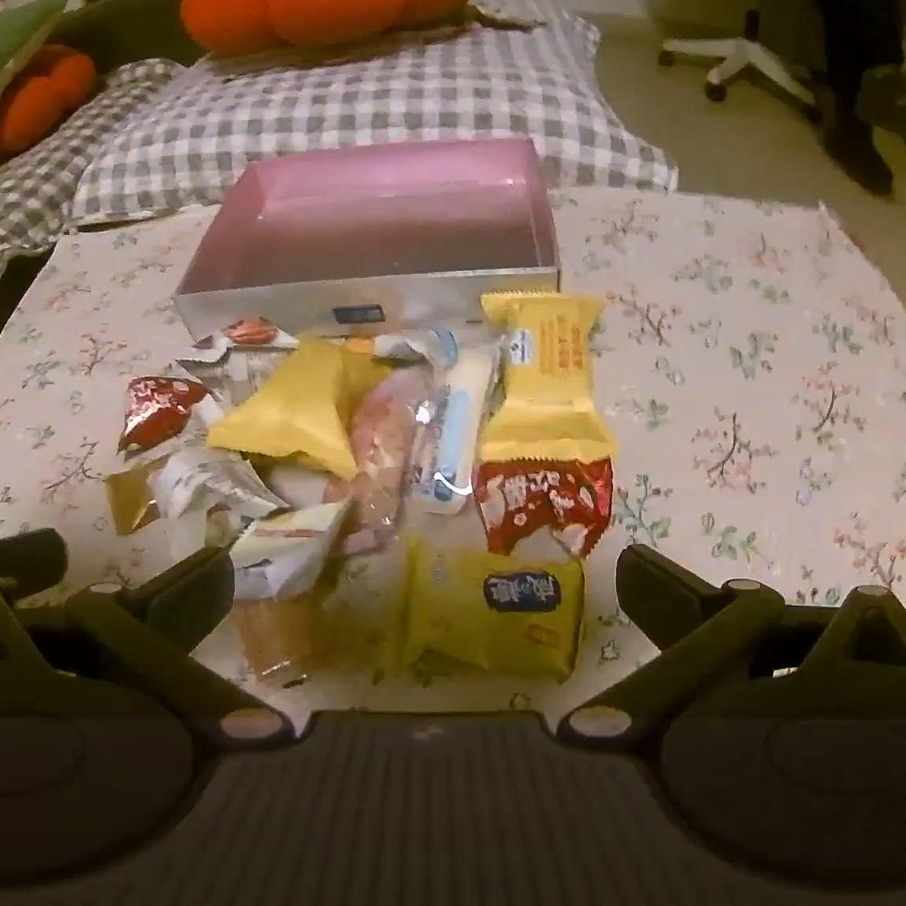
Operator: Please tell me how long the small sweet @ [493, 614] is. Use a full sentence.
Robot: Taking its longest dimension, the small sweet @ [493, 614] measures about 7.3 cm.
Operator: Work out which of the small sweet @ [493, 614] and the pink-lined silver box is closer to the camera. Use a full sentence.
Robot: Checking the small sweet @ [493, 614] against the pink-lined silver box, the one with less depth is the small sweet.
